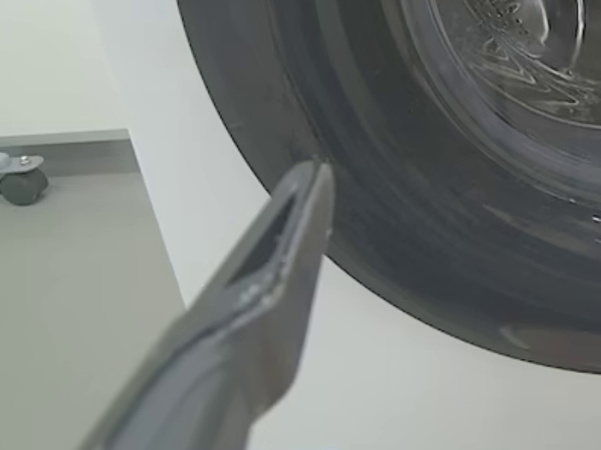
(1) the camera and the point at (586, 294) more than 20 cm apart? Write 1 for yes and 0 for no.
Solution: 1
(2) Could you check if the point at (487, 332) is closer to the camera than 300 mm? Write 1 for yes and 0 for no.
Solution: 0
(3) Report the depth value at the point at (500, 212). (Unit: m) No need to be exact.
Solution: 0.41 m
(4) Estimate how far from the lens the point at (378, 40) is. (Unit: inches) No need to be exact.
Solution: 15 in
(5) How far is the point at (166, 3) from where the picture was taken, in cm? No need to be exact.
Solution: 39 cm
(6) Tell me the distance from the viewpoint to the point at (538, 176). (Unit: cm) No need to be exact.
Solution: 41 cm
